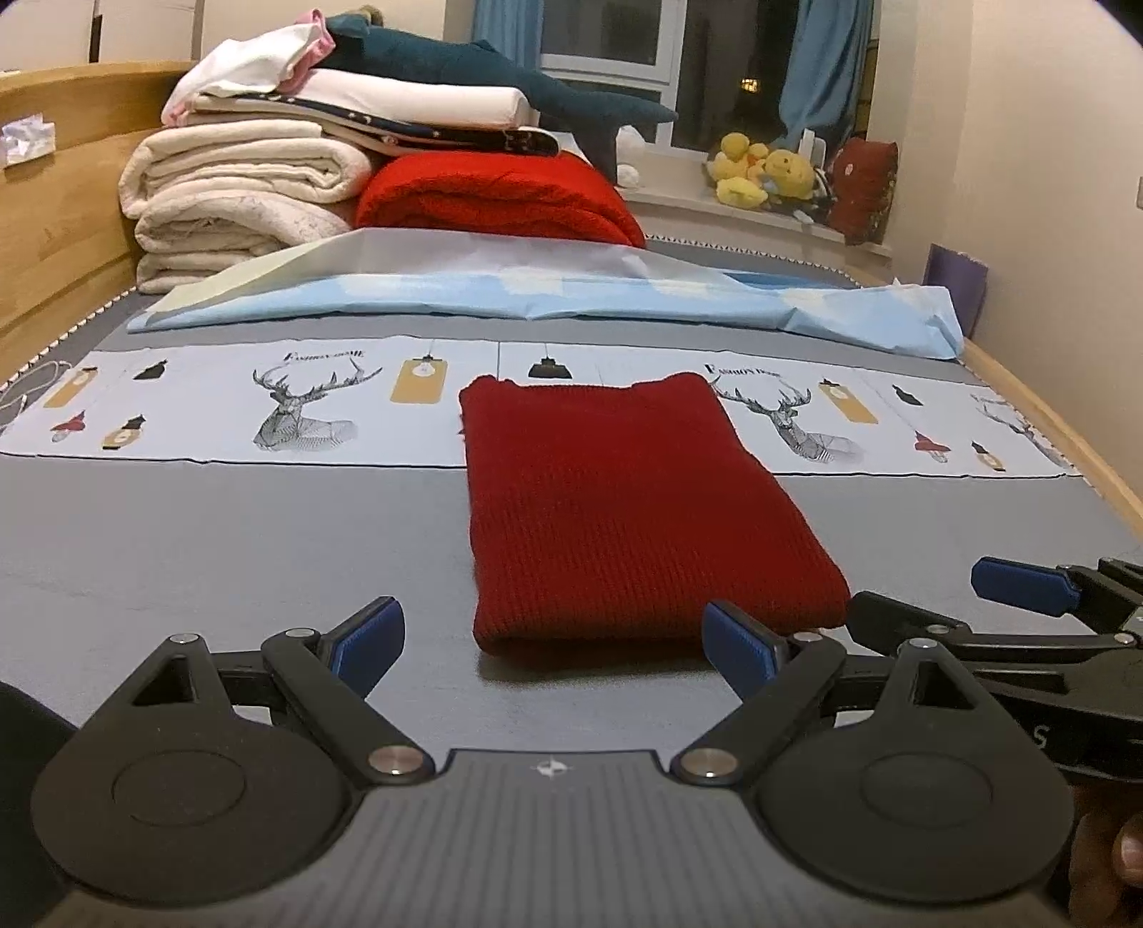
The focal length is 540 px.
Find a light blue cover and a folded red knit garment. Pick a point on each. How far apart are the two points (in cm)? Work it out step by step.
Light blue cover: at (542, 300), depth ≈ 89.8 cm
Folded red knit garment: at (629, 507), depth ≈ 37.5 cm
Difference in the image plane ≈ 34.1 cm
Depth difference = 89.8 − 37.5 = 52.3 cm
Straight-line distance = √(difference in the image plane² + depth difference²) = √(34.1² + 52.3²) = 62.4 cm
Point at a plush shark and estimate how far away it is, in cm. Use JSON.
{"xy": [499, 78], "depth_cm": 93.1}
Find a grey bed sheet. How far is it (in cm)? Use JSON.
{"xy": [213, 542], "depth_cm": 40.3}
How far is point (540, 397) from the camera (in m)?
0.508
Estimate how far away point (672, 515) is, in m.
0.373
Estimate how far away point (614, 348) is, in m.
0.792
